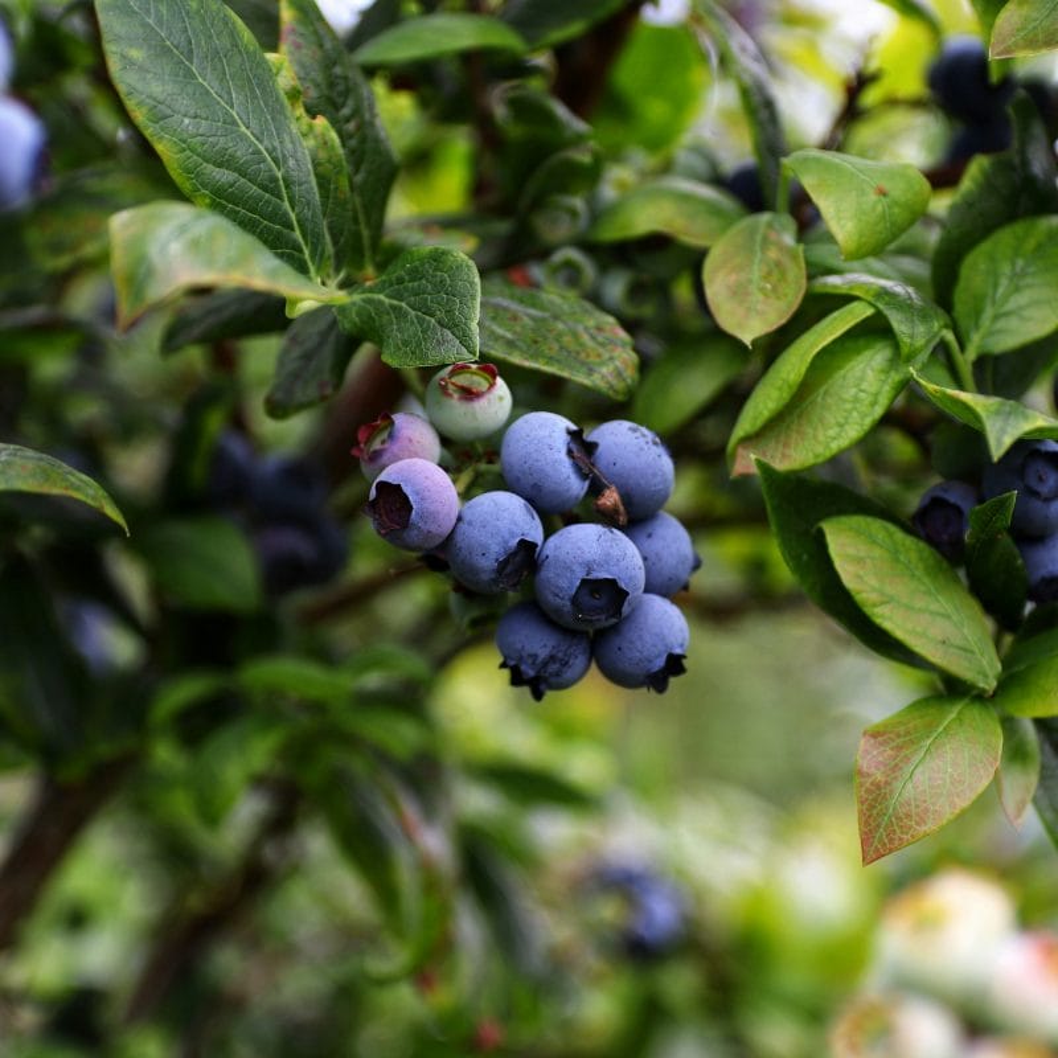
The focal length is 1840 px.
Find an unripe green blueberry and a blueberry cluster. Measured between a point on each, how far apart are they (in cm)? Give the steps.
Unripe green blueberry: at (467, 401), depth ≈ 27.7 cm
Blueberry cluster: at (533, 538), depth ≈ 27.1 cm
Gap across the image ≈ 2.3 cm
Depth gap = 27.7 - 27.1 = 0.6 cm
Total distance = √(gap across the image² + depth gap²) = √(2.3² + 0.6²) = 2.4 cm
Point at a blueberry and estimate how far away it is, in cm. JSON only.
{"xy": [589, 575], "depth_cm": 26.9}
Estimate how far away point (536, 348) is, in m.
0.280
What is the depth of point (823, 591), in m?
0.295
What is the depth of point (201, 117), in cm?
26.2
